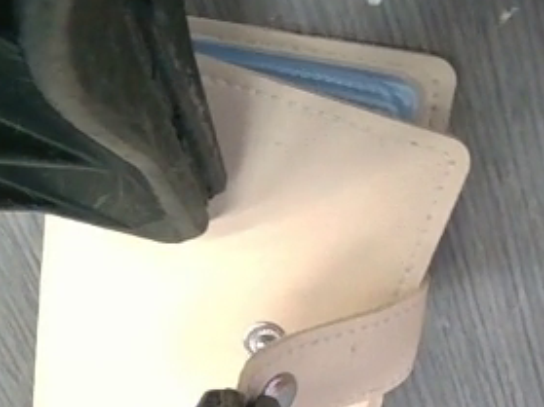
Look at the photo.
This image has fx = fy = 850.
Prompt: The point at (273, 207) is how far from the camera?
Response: 6.5 inches

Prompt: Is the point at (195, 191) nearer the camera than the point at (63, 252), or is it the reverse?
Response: The point at (195, 191)

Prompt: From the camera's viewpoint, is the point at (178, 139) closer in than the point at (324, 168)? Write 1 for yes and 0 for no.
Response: 1

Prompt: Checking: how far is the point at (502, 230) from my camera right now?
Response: 6.9 inches

